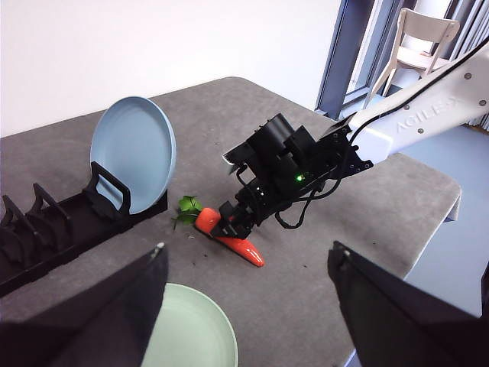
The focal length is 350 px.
What's the distance between the gripper's fingertips and the carrot @ column 232, row 237? 17.2 inches
